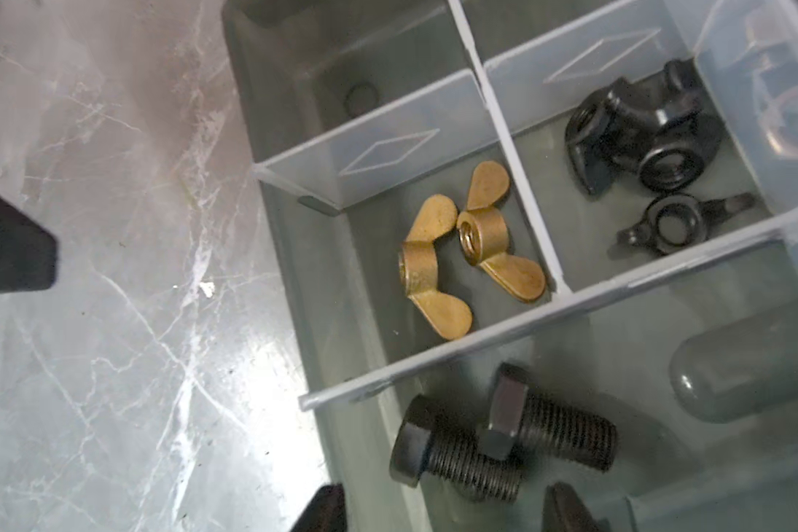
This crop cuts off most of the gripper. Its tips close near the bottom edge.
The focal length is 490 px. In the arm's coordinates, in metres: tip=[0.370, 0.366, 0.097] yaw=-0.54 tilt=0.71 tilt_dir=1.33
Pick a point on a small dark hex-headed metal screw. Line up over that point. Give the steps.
Small dark hex-headed metal screw: at (432, 447)
Going straight down, the gripper lands at: (484, 446)
Error right in the image ≈ -0.016 m
Error up in the image ≈ 0.000 m
Image right, in the arm's axes = (cos(yaw), sin(yaw)) = (cos(-0.54), sin(-0.54)) = (0.858, -0.514)
Image up, in the arm's axes = (-sin(yaw), cos(yaw)) = (0.514, 0.858)
Move = error right × image right + error up × image up = -0.016 × (0.858, -0.514) + 0.000 × (0.514, 0.858) = (-0.014, 0.008) m
Target = tip + move = (0.370, 0.366) + (-0.014, 0.008) = (0.356, 0.374) m
Distance to move = √((-0.014)² + 0.008²) = 0.016 m
Lined up before the move (within 0.02 m)? 0.016 < 0.02, so yes
